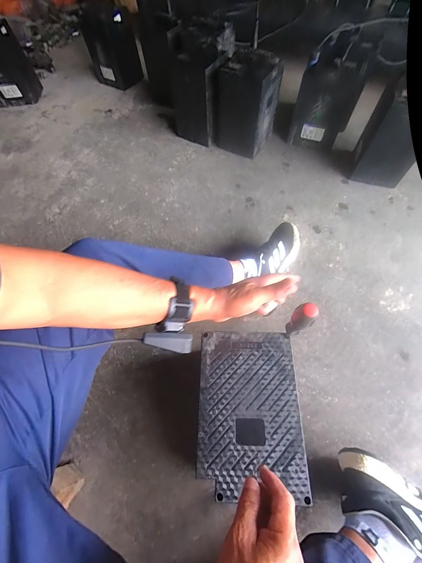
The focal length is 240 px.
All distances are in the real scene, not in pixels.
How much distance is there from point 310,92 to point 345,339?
82.3cm

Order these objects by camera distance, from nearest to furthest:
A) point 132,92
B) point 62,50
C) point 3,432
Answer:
1. point 3,432
2. point 132,92
3. point 62,50

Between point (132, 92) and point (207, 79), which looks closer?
point (207, 79)

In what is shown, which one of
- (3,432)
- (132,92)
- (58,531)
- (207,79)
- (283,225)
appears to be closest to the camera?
(58,531)

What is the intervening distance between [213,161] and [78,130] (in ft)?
2.168

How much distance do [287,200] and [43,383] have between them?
2.714 ft

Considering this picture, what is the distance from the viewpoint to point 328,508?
1.547 ft

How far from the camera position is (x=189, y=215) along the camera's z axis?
84.9cm

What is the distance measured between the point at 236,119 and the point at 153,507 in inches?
44.65

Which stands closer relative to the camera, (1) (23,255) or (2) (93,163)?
(1) (23,255)

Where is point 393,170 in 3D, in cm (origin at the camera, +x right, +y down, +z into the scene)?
(59.3, -35.9, 79.0)

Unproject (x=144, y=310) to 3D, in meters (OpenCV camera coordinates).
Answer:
(-0.086, 0.038, 0.315)

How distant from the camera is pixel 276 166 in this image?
905 millimetres

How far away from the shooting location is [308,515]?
18.43 inches

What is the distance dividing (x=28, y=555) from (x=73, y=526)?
4.7 centimetres

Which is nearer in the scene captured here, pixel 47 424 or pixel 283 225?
pixel 47 424

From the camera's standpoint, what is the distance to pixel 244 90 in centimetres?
82.3

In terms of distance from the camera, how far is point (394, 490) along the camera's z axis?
1.369ft

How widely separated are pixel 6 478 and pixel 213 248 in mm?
638

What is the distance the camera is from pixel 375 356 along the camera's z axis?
59.9 cm

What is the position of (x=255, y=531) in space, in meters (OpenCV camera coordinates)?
(0.046, 0.260, 0.253)

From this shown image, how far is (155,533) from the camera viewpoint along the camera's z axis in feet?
1.534

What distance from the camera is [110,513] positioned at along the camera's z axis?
1.576ft
